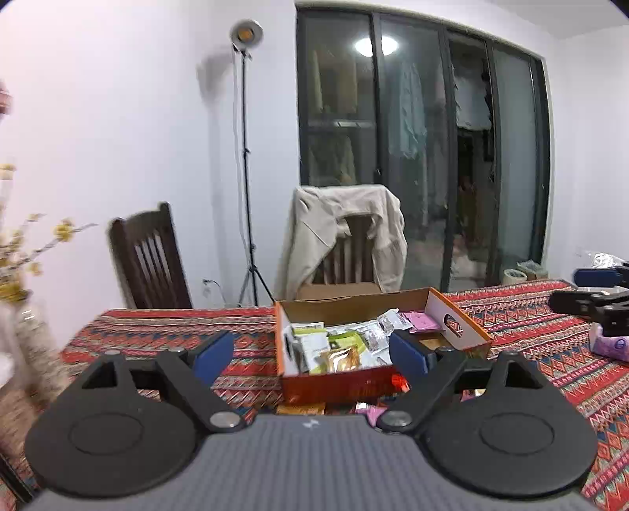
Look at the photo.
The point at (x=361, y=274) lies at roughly 1.4 m from the camera.
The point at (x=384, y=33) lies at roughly 1.7 m from the camera.
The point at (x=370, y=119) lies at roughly 1.9 m from the camera.
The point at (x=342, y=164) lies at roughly 2.0 m from the camera.
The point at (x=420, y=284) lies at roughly 2.3 m from the camera.
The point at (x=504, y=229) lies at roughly 2.2 m from the camera.
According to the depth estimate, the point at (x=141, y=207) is 0.9 m from the camera.
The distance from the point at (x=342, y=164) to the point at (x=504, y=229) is 1.5 m.
